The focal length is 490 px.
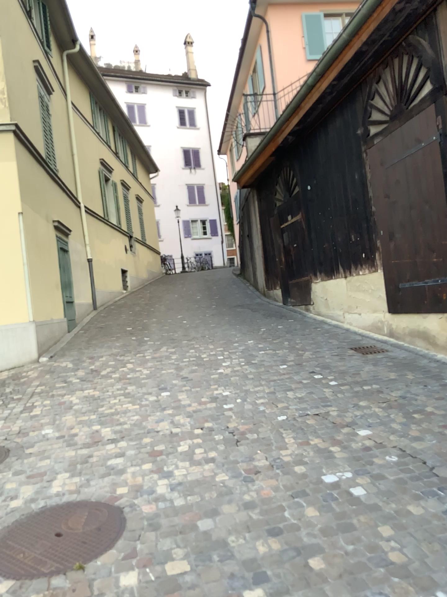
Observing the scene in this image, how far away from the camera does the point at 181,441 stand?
156 inches

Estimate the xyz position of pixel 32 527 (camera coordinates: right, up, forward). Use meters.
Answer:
(-1.10, -1.32, 2.84)

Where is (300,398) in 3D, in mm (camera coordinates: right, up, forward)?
(734, -984, 4777)

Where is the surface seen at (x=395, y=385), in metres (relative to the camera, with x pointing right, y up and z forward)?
(1.70, -0.87, 4.92)

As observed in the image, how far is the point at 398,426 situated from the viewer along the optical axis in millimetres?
3828

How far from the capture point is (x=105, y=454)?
3816 mm

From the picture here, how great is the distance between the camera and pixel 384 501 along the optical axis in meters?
2.81

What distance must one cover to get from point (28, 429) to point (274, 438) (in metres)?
2.36

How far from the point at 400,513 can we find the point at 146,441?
2083mm

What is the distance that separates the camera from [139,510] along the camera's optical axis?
293 cm

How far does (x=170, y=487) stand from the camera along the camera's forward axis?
3184mm

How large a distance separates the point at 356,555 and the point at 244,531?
58 centimetres

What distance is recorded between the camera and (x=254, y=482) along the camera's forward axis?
315 cm

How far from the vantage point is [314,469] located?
3266 millimetres

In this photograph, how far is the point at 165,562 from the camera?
7.92 ft
